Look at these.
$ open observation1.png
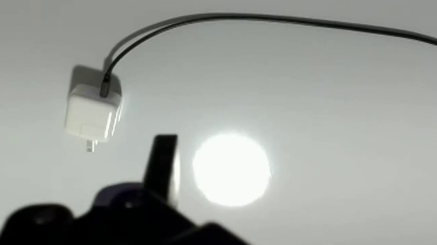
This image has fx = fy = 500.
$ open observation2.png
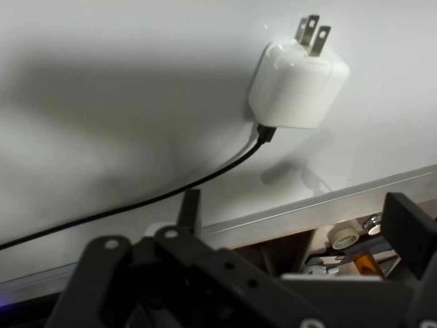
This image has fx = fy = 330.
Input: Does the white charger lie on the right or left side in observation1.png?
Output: left
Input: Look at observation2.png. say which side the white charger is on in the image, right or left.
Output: right
